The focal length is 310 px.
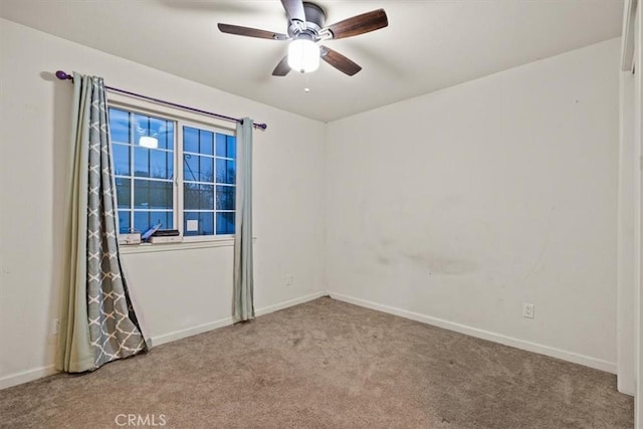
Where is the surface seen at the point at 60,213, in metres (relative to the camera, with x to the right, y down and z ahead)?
(-1.87, -0.01, 2.23)

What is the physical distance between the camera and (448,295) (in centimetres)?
305

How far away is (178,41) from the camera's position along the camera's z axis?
7.36 ft

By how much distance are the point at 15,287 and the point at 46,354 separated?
51cm

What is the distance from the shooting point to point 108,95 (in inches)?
95.3

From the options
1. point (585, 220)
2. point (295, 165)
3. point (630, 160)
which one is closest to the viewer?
point (630, 160)

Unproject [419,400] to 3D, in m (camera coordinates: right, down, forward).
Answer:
(0.60, 1.14, 1.91)

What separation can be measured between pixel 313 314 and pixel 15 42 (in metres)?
3.27

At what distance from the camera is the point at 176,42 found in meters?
2.26

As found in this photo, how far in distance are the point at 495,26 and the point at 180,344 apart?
134 inches

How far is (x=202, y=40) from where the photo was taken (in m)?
2.23

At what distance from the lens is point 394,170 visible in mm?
3488

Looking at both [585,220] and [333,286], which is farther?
[333,286]

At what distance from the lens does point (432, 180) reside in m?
3.17

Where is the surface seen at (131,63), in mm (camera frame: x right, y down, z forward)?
(-1551, -1228, 2533)

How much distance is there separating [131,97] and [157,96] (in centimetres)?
21

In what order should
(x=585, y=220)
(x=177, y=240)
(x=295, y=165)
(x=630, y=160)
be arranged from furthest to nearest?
1. (x=295, y=165)
2. (x=177, y=240)
3. (x=585, y=220)
4. (x=630, y=160)

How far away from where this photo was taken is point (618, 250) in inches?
81.4

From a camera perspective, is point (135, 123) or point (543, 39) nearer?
point (543, 39)

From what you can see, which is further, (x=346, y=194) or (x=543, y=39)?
(x=346, y=194)

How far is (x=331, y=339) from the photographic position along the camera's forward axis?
9.21 feet

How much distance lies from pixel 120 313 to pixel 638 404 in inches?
115

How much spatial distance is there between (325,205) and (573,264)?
2.68m
